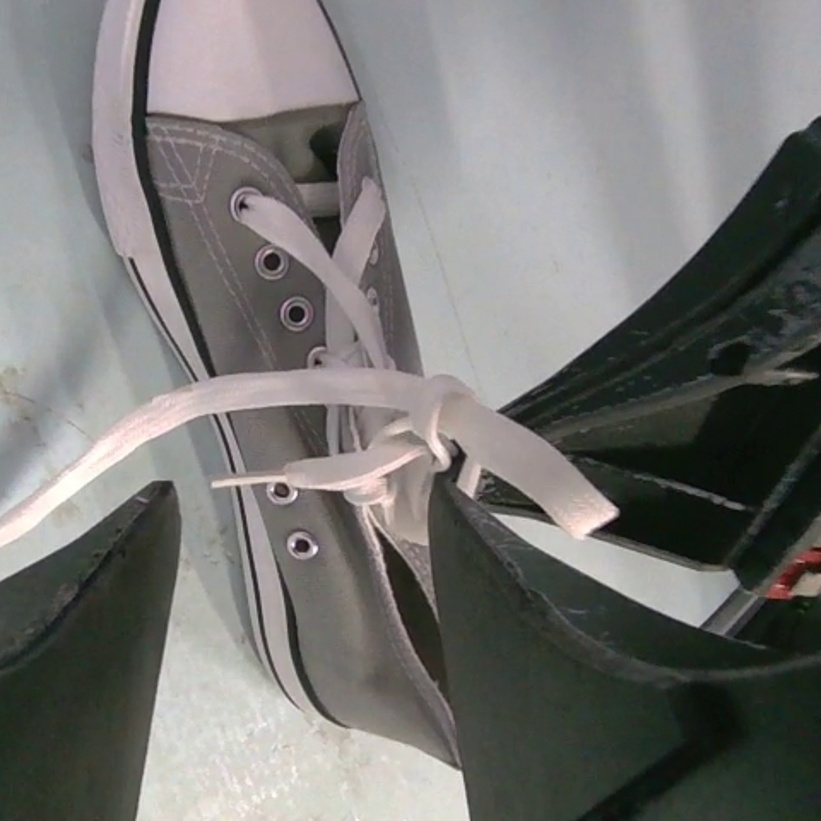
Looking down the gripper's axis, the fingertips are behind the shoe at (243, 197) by 84 millimeters.
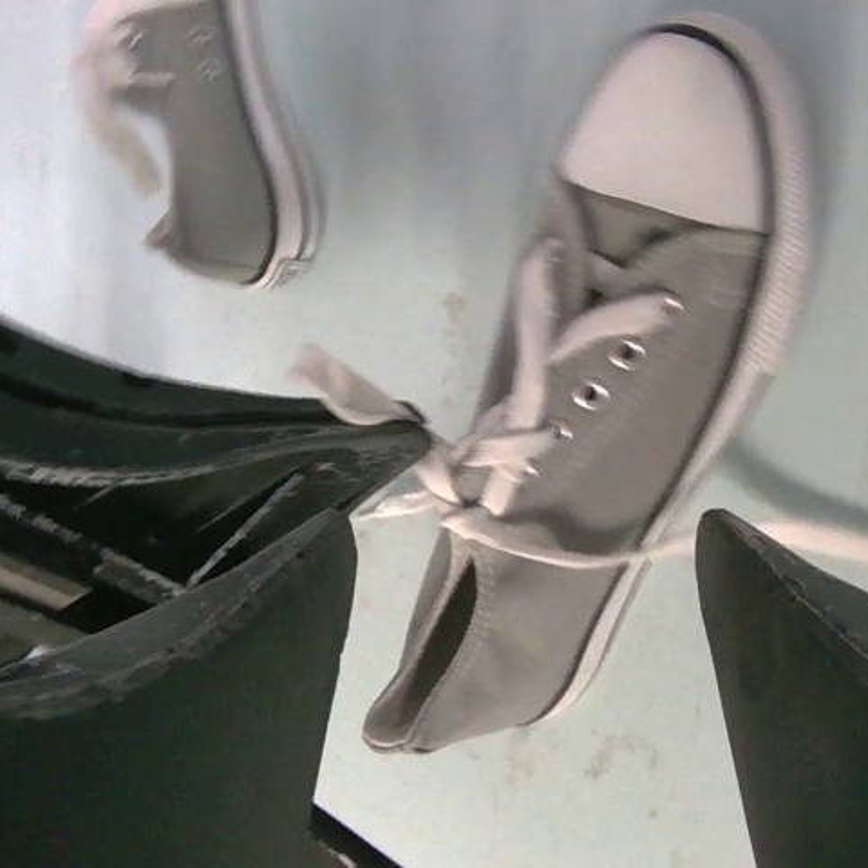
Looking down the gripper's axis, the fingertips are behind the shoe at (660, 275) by 96 millimeters.
